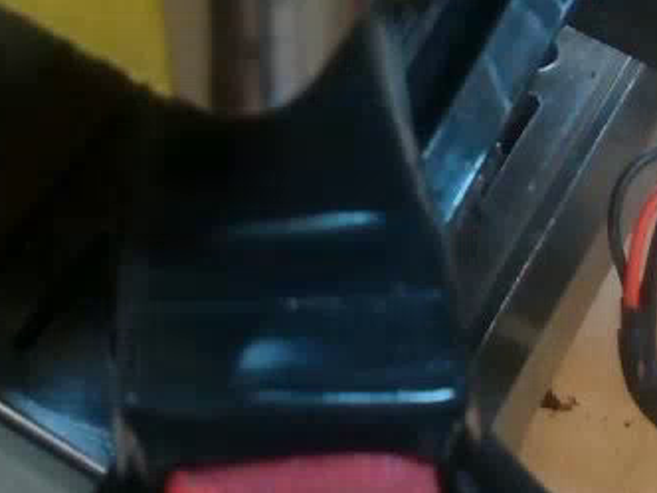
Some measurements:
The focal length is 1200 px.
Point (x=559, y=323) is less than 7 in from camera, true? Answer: no
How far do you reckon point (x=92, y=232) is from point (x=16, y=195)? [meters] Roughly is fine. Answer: roughly 0.02 m
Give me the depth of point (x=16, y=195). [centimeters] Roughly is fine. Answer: roughly 26 cm
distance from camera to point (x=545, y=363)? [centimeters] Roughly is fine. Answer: roughly 27 cm
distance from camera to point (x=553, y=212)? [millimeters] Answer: roughly 269 mm
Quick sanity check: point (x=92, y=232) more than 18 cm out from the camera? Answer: yes
